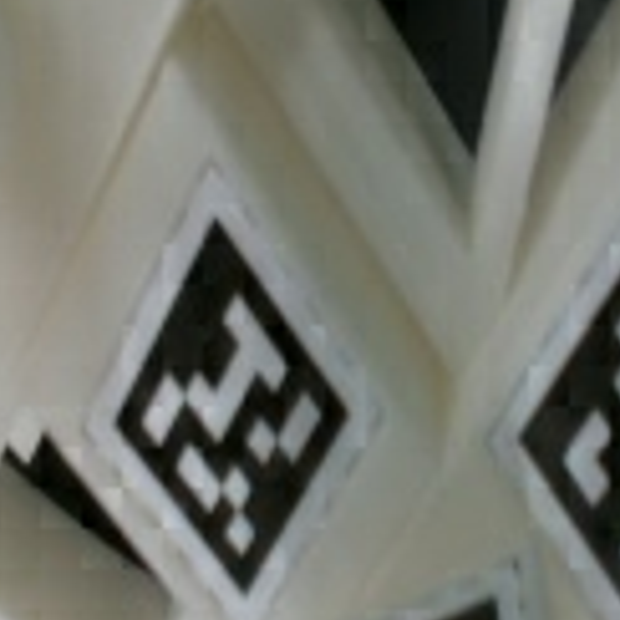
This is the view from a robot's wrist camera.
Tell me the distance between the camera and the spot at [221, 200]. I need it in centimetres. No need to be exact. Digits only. 9
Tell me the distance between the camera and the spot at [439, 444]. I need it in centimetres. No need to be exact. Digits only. 9
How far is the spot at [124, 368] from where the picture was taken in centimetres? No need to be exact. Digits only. 10
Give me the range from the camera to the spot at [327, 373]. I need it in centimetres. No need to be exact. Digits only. 9
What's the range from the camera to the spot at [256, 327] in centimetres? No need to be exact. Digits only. 9
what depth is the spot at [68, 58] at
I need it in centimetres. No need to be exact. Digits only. 9
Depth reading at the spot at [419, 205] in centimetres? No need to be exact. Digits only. 10
